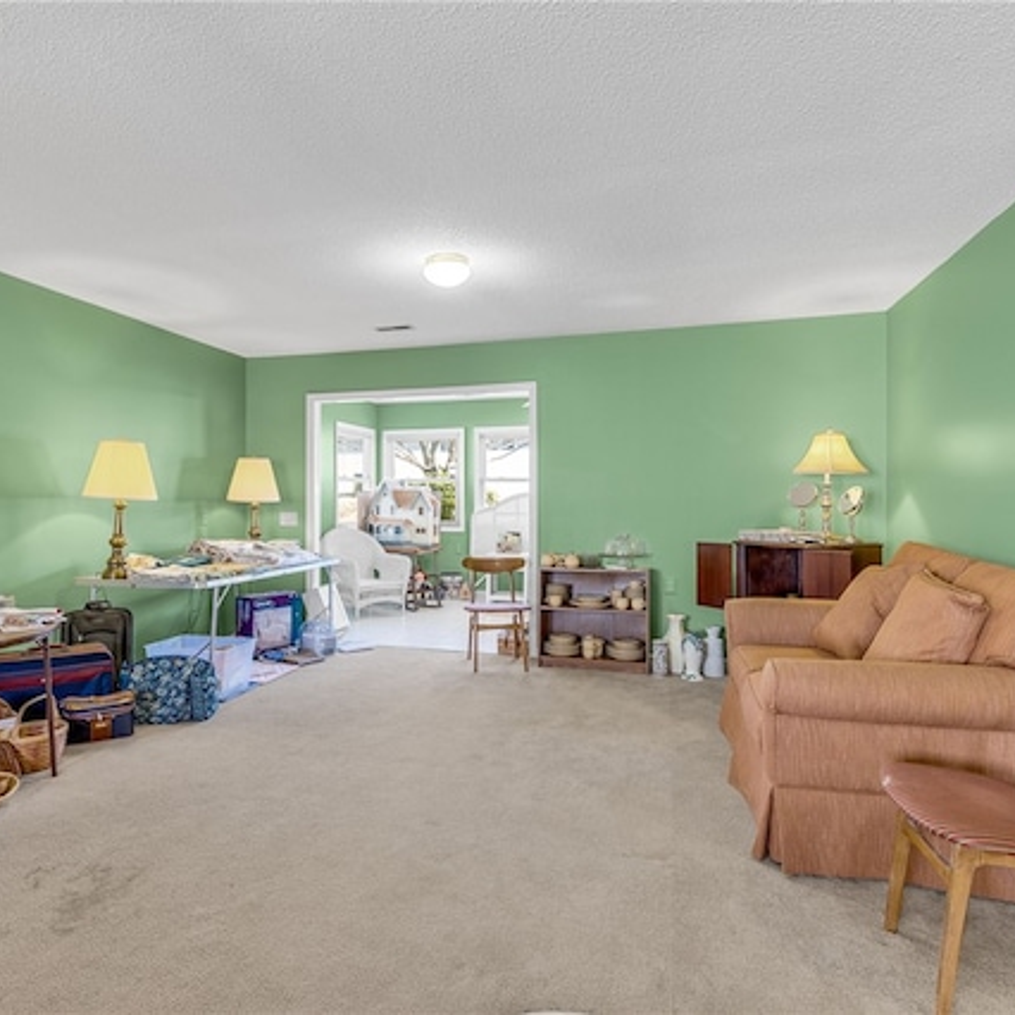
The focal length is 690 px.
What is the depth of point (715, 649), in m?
4.824
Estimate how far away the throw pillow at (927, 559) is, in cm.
316.0
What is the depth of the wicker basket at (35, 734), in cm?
311.5
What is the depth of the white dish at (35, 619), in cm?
310.2
